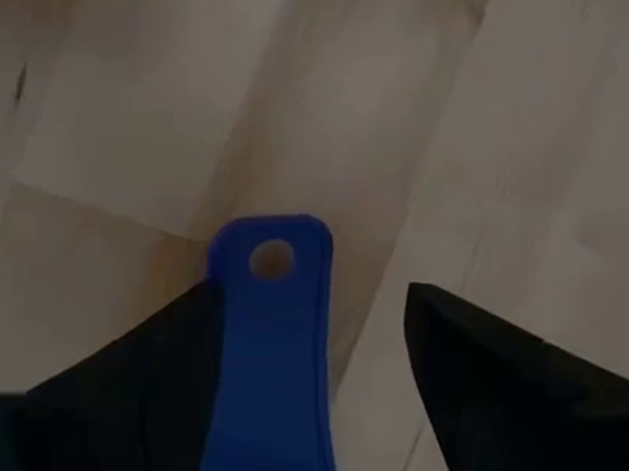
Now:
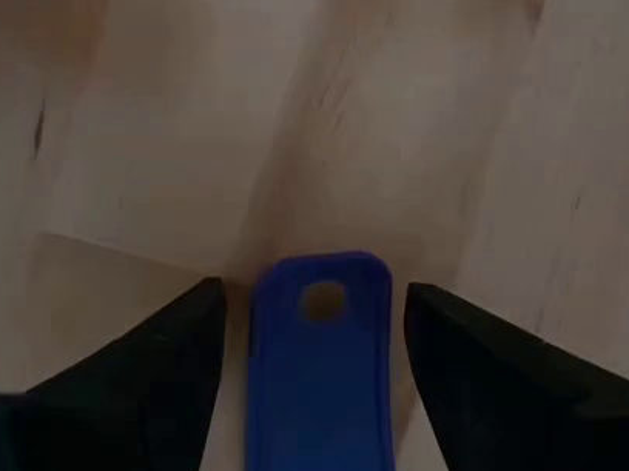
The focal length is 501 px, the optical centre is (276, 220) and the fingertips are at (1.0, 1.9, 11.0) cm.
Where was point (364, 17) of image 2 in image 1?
[325, 10]
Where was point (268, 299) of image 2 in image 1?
[223, 256]
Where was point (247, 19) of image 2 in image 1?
[220, 1]
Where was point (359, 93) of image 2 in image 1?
[315, 77]
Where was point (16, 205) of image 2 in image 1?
out of view
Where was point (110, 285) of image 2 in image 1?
[79, 236]
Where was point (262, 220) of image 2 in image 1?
[222, 185]
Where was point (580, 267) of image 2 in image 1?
[496, 245]
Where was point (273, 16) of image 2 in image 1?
[244, 1]
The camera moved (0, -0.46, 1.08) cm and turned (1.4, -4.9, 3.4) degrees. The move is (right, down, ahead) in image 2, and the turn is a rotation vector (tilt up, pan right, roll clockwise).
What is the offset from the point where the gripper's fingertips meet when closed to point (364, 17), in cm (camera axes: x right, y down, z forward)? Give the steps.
Same point in image 1: (325, 10)
Lens distortion: small
Without the rotation = (325, 10) rotated by (-1.4, 4.9, -3.4) degrees = (356, 18)
Disparity in x = 356 − 364 = -8 px, too small to triangulate
Estimated depth ≈ 9.8 cm
Right of the camera = (x − centre x) × depth / focal length = (364 − 276) × 9.8 / 501 = 1.7 cm
Down from the camera = (y − centre y) × depth / focal length = (17 − 220) × 9.8 / 501 = -4.0 cm
From the fingertips = (right, down, depth) − fingertips = (1.7, -4.0, 9.8) − (1.0, 1.9, 11.0) = (0.7, -5.9, -1.2) cm
Would closing now pinch that exact spot? no
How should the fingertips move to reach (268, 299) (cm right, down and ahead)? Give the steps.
Same point in image 1: (223, 256)
Lens distortion: small
Without the rotation = (223, 256) rotated by (-1.4, 4.9, -3.4) degrees = (269, 270)
Disparity in y = 270 − 299 = -29 px
Pixels from centre = 270 − 220 = 50 px
Depth = (focal length × move down − pixels from centre × move ahead) / disparity = (501 × (-0.46) − 50 × 1.08) / (-29) = (-230.46 − 54) / (-29) = -284.46 / (-29) = 9.8 cm
Right of the camera = (x − centre x) × depth / focal length = (268 − 276) × 9.8 / 501 = -0.2 cm
Down from the camera = (y − centre y) × depth / focal length = (299 − 220) × 9.8 / 501 = 1.5 cm
From the fingertips = (right, down, depth) − fingertips = (-0.2, 1.5, 9.8) − (1.0, 1.9, 11.0) = (-1.2, -0.4, -1.2) cm
Would closing now pinch that exact spot? yes
